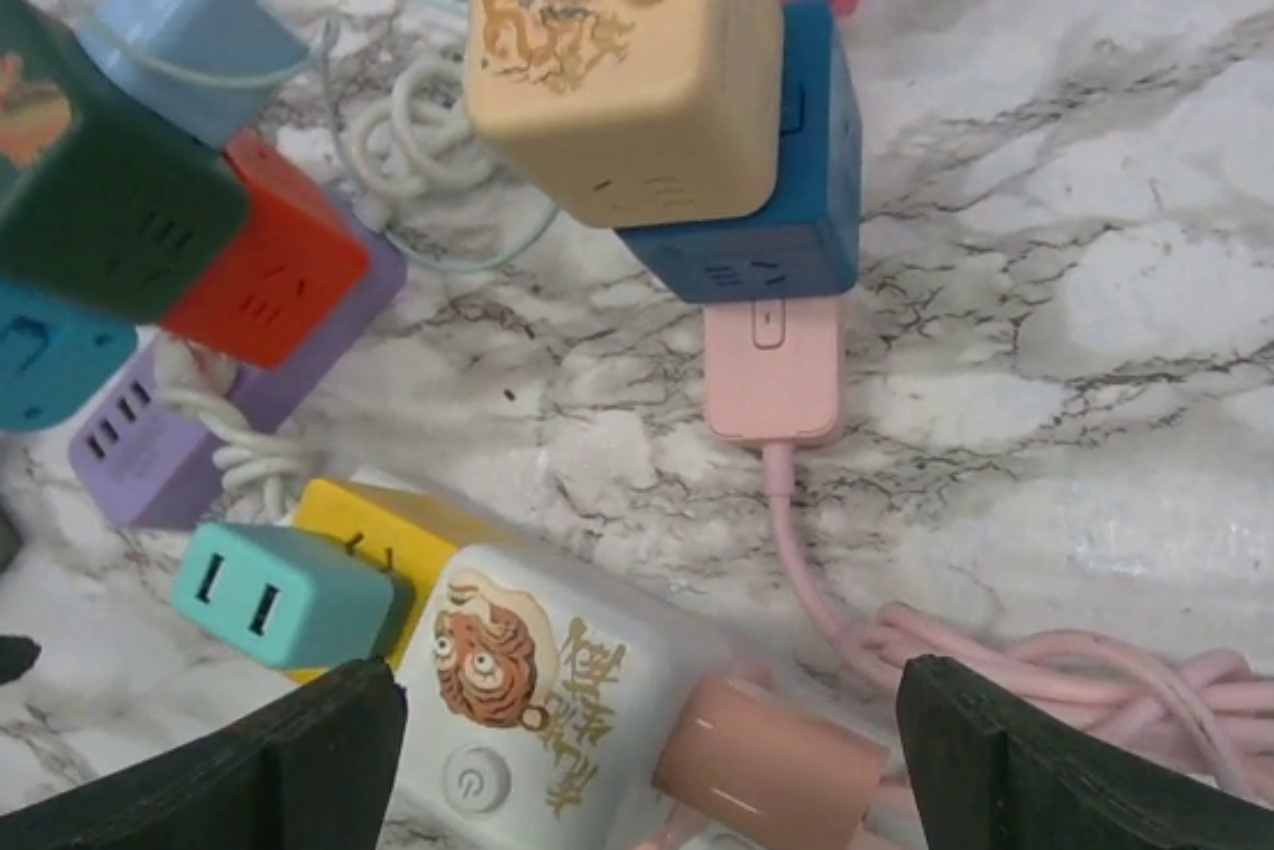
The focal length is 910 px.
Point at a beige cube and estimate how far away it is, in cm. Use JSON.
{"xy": [625, 84], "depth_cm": 18.0}
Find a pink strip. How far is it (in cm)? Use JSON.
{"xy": [770, 367], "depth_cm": 29.0}
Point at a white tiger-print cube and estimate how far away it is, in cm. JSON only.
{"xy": [531, 701], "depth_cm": 17.9}
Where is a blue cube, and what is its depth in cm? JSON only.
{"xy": [786, 213], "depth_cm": 23.0}
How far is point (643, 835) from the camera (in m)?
0.20
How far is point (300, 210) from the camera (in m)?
0.30
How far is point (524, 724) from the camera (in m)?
0.18
